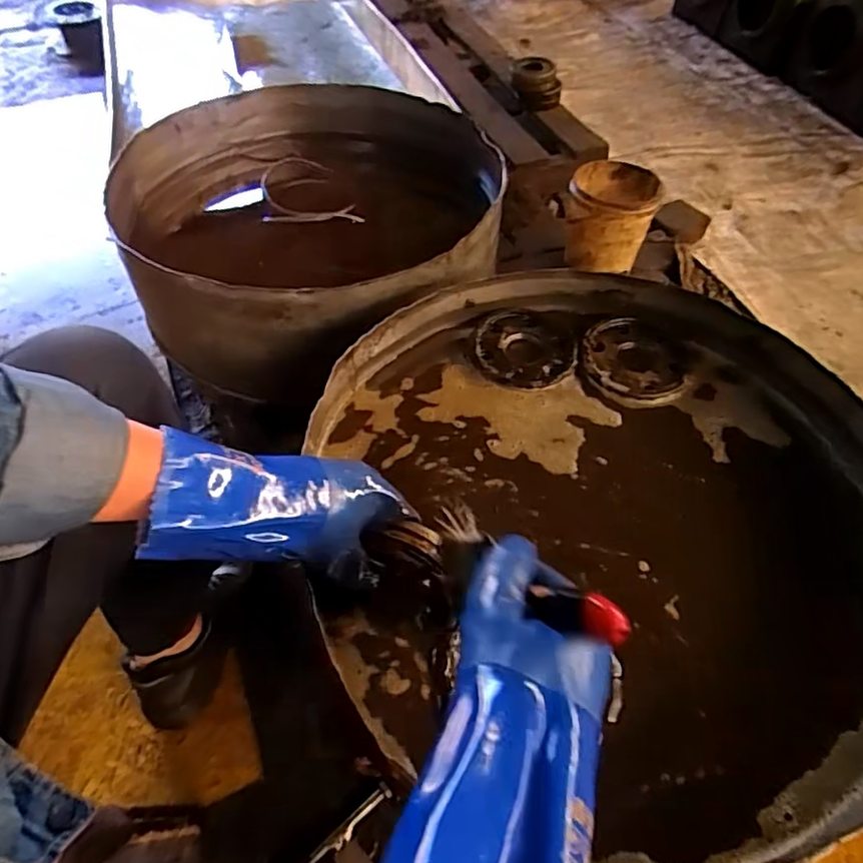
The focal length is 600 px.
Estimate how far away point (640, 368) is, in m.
0.655
